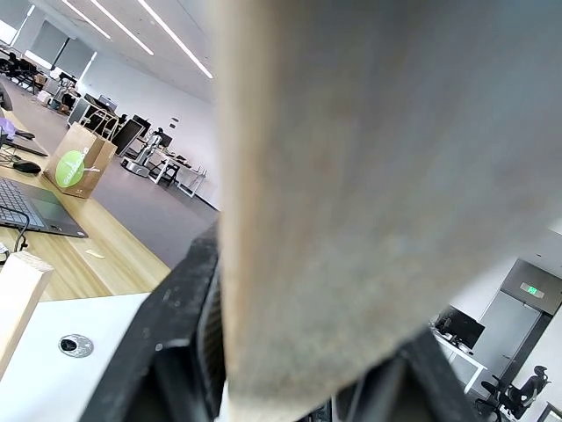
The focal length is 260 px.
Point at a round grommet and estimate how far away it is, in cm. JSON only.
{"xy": [76, 345], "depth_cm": 48.1}
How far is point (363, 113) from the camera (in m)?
0.039
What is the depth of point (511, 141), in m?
0.042
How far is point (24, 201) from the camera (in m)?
0.838
